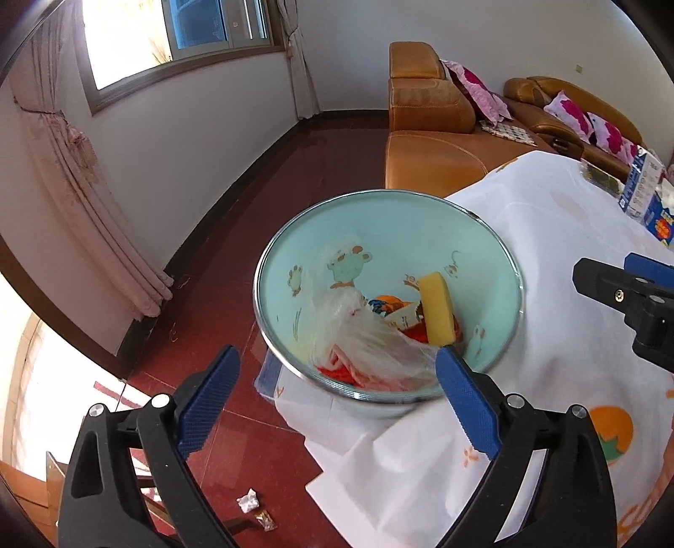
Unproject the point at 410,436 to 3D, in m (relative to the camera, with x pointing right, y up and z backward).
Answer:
(0.071, -0.156, -0.213)

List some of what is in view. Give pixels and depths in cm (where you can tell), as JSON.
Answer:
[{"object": "pale green basin", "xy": [421, 219], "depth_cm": 27.4}, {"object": "clear plastic bag", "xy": [358, 342]}, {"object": "yellow sponge", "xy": [438, 312], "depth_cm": 27.3}]

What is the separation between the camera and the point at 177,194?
3.286 feet

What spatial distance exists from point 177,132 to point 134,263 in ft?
2.177

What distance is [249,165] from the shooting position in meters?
1.560

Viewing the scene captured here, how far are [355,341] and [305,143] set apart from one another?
223.1cm

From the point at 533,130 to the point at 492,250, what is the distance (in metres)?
1.918

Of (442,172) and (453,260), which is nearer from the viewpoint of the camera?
(453,260)

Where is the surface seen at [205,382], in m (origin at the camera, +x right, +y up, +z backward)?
(-0.045, -0.036, -0.075)

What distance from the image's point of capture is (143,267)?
0.716 meters

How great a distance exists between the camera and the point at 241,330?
0.880 meters

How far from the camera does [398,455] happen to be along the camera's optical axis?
215 mm

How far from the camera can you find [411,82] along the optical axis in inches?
37.77

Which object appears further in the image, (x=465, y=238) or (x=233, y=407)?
(x=233, y=407)

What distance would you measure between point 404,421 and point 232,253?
1.119 meters

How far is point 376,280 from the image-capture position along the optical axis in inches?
14.19

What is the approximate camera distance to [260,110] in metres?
1.526
